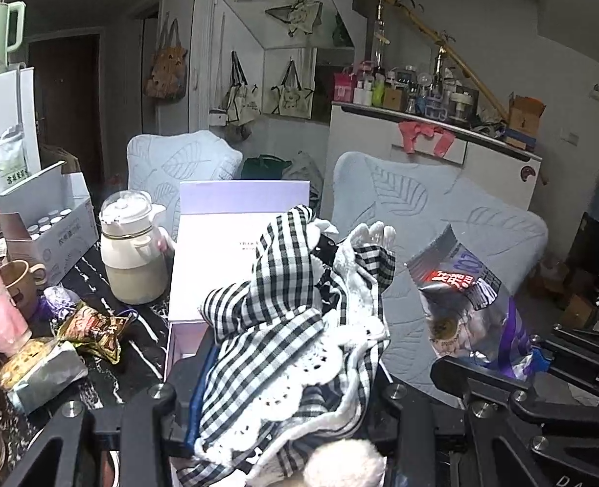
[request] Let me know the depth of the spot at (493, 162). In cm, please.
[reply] 117.8 cm
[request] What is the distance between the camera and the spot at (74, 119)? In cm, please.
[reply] 254.9 cm
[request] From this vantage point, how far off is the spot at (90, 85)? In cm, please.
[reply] 254.1 cm
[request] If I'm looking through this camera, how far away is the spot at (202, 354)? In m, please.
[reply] 0.084 m
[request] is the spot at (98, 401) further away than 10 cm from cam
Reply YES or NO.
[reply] YES
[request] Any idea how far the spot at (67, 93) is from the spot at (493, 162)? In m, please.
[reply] 3.965 m
